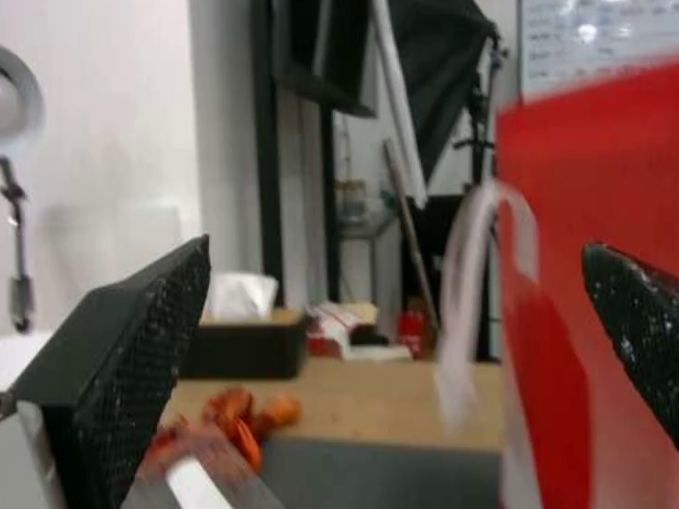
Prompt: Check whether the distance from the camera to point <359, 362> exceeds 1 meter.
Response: no

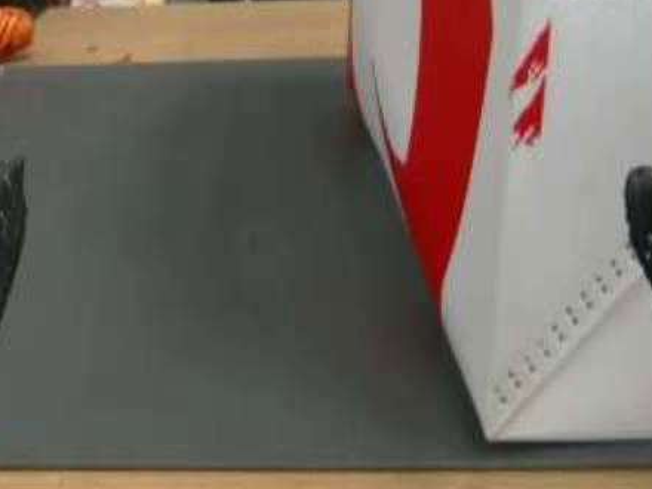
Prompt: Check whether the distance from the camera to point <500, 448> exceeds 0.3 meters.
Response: no

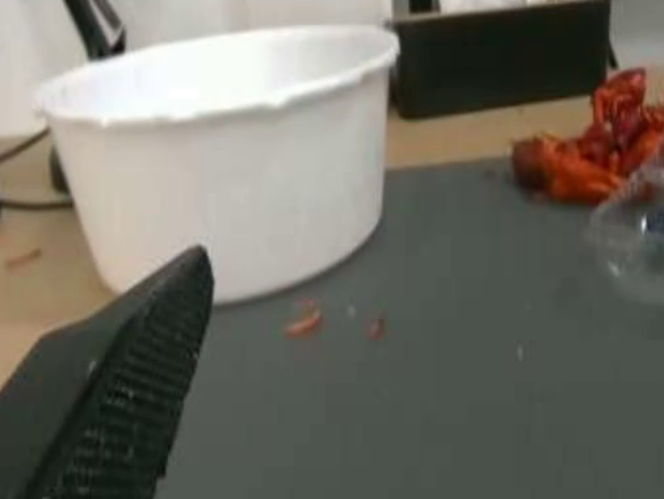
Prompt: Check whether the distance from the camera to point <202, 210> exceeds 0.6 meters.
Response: no

